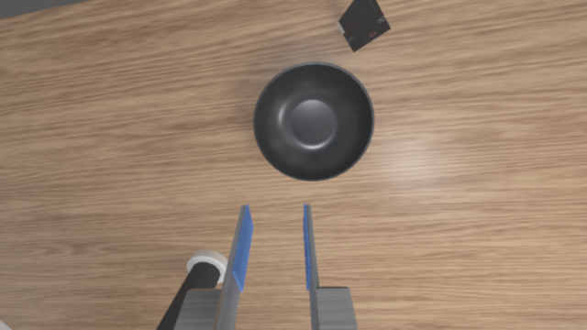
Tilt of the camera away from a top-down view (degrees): 25°
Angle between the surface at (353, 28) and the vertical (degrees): 10°
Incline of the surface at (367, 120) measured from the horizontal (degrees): 62°
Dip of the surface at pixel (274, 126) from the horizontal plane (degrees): 37°
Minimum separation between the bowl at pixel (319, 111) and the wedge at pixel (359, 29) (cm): 3 cm
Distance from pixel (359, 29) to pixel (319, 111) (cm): 11 cm
